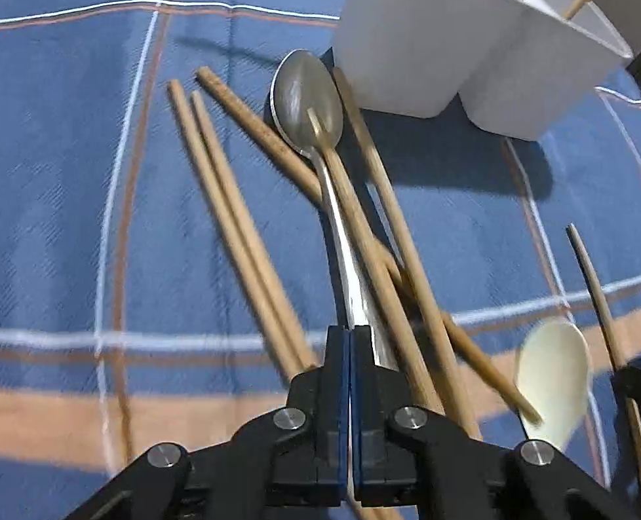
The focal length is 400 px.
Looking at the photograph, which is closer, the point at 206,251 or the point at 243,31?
the point at 206,251

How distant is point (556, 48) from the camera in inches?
6.15

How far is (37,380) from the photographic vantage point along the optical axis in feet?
0.381

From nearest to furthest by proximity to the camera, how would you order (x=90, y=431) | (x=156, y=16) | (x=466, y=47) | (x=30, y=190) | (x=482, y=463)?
(x=482, y=463)
(x=90, y=431)
(x=30, y=190)
(x=466, y=47)
(x=156, y=16)

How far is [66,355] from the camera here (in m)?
0.123

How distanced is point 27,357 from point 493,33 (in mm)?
238

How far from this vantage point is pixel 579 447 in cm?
15.7

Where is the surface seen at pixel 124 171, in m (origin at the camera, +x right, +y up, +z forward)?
(-0.085, 0.036, 0.156)

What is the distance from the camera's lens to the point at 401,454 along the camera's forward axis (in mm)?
76

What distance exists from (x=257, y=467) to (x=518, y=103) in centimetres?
22.2

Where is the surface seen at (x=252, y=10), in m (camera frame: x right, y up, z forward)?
(-0.047, 0.159, 0.221)

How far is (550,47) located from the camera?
156 millimetres

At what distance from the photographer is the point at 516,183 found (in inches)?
8.47

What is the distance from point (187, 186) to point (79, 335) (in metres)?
0.076

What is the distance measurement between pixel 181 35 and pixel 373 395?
214mm

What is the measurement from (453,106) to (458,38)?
7.5 cm

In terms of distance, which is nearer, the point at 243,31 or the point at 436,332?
the point at 436,332

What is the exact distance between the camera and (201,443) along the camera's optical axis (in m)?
0.125

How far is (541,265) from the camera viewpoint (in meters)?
0.196

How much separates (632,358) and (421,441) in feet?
0.673

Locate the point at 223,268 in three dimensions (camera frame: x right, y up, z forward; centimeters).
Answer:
(-3.7, -0.3, 15.3)

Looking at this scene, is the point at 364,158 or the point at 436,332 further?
the point at 364,158

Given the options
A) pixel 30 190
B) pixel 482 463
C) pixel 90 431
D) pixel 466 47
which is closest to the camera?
pixel 482 463
